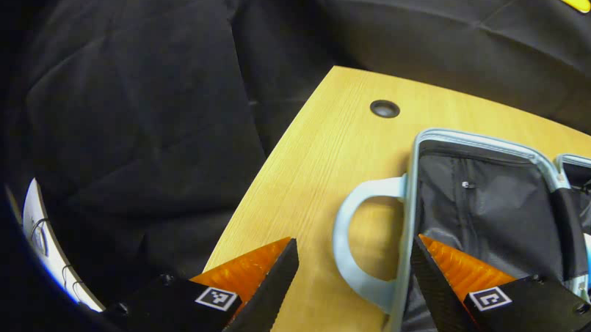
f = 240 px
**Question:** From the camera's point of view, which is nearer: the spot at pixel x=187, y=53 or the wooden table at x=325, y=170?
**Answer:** the wooden table at x=325, y=170

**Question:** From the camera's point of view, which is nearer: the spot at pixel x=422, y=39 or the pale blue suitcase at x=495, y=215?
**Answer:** the pale blue suitcase at x=495, y=215

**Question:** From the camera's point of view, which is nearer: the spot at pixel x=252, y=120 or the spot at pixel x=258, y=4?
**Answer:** the spot at pixel x=258, y=4

